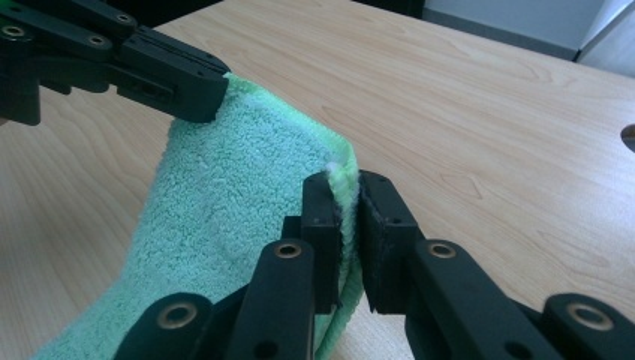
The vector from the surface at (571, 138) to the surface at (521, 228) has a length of 11cm.
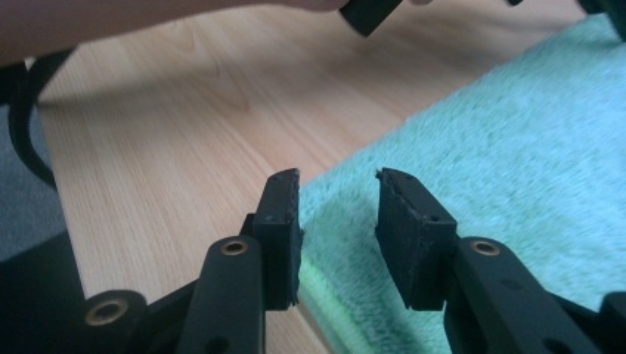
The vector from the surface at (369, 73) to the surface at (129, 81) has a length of 15cm.
